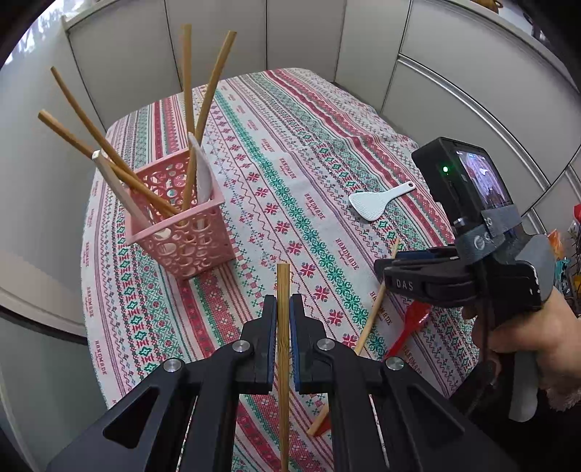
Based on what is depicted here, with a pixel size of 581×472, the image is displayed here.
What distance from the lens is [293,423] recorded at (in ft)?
0.515

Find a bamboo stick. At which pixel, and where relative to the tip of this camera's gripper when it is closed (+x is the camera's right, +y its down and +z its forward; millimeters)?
(283, 290), offset (0, -11, -13)

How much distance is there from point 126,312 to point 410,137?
106.0cm

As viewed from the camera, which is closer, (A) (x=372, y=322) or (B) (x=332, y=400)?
(B) (x=332, y=400)

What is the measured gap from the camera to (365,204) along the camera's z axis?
273mm

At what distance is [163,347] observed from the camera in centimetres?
18.4

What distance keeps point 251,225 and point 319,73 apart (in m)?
1.139

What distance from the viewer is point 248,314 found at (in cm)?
20.8

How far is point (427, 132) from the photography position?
665mm

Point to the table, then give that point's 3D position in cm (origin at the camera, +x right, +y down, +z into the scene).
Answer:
[290,145], at (1.0, -16.0, 33.1)

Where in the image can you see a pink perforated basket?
(185, 232)

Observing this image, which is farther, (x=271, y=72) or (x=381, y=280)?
(x=271, y=72)

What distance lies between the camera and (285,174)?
292 mm

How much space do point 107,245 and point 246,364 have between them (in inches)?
10.91

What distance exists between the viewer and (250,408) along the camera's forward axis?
0.535 ft

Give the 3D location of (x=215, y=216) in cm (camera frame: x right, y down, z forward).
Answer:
(-5.1, -2.2, 15.8)

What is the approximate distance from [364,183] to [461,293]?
235 mm

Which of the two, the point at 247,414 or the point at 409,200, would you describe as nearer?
the point at 247,414

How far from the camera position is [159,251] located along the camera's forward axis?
15.9cm

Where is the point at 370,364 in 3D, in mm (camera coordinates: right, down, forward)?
(31, 43, 69)
